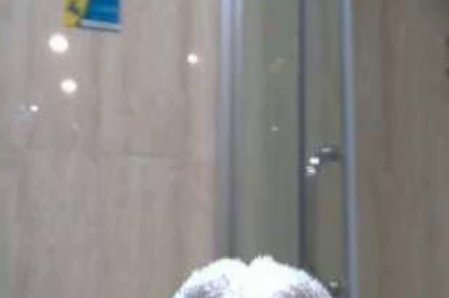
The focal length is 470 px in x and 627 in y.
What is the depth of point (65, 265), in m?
0.985
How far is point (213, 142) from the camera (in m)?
1.095
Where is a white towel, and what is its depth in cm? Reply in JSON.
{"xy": [264, 288], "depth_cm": 18.3}
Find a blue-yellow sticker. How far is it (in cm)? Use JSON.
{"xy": [86, 9], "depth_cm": 105.0}
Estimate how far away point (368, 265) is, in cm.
118.3
